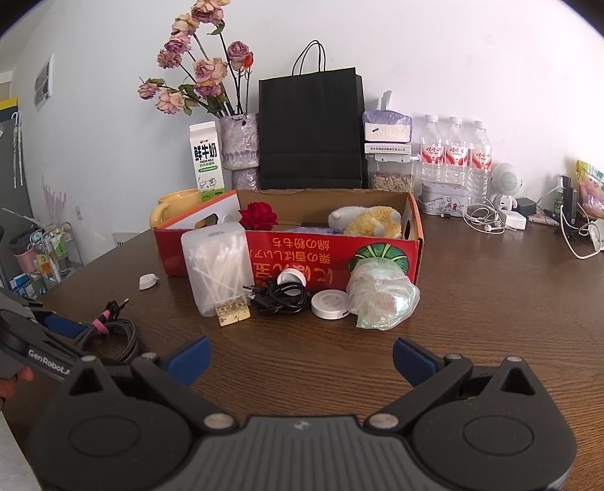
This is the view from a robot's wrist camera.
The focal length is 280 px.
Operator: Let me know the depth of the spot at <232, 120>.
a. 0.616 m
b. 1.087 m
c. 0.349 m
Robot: a
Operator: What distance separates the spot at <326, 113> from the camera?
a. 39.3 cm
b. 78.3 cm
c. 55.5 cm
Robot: c
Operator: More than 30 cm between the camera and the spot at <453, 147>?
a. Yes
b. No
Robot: a
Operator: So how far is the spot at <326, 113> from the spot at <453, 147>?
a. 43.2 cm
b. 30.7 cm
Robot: b
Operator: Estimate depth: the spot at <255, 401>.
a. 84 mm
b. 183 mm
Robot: b
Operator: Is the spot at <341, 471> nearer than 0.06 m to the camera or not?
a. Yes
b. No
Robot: a
